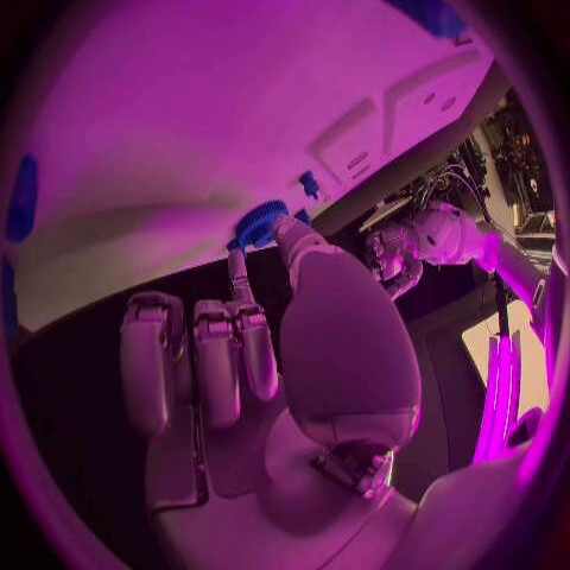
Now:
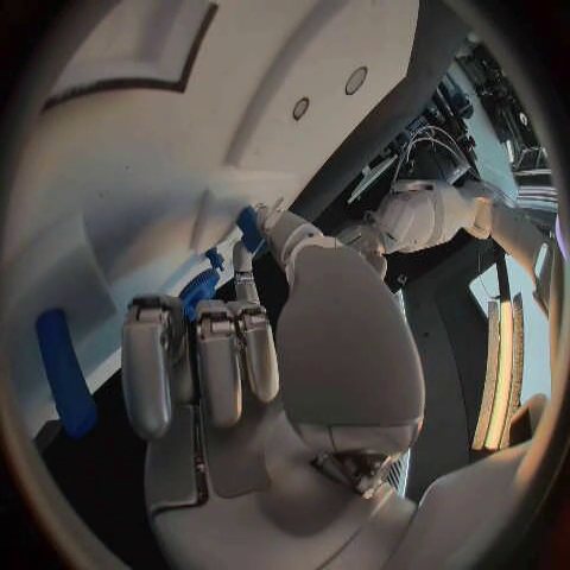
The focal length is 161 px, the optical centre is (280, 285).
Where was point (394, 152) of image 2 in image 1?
[410, 194]
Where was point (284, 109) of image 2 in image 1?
[429, 88]
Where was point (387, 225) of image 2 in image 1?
[428, 229]
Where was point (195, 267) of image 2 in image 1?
[288, 180]
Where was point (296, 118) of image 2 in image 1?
[426, 99]
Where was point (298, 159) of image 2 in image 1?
[399, 135]
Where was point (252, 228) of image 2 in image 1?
moved
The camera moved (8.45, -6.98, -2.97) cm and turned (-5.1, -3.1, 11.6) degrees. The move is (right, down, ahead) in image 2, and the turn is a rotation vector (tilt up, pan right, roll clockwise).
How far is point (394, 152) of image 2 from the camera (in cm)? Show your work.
In image 1: (410, 194)
Lens distortion: too large to triangulate
Depth ≈ 93.6 cm
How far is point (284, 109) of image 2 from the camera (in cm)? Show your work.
In image 1: (429, 88)
Lens distortion: too large to triangulate
Depth ≈ 6.2 cm
